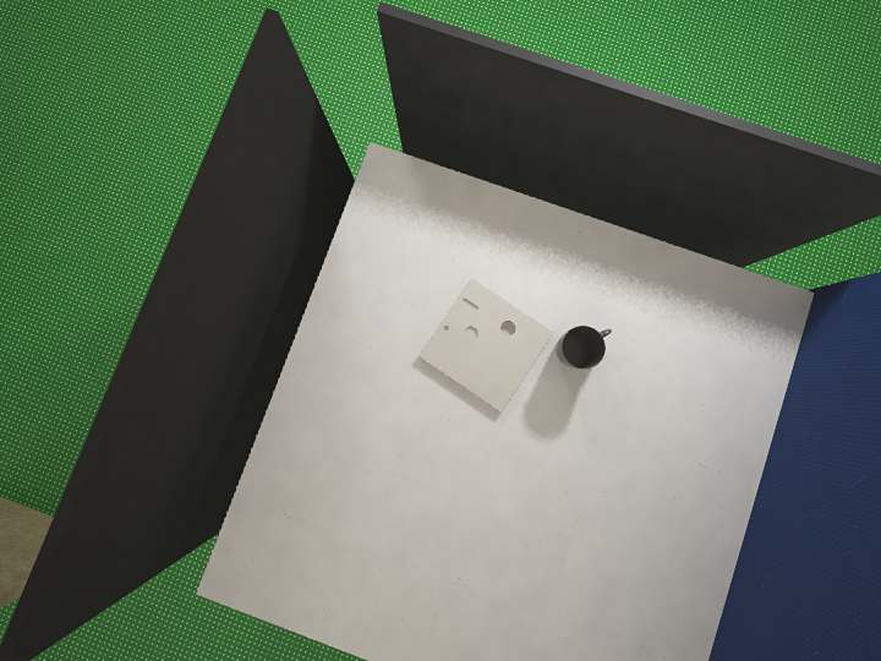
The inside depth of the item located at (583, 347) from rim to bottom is 7.9 centimeters.
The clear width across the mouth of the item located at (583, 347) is 8.6 centimeters.
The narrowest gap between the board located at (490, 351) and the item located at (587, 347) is 1.8 centimeters.
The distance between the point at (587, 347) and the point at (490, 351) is 21.5 centimeters.
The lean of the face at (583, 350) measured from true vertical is 88°.
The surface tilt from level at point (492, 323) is 0°.
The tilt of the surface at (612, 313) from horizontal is 0°.
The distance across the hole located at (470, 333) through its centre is 3.1 centimeters.
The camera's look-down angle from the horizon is 84°.
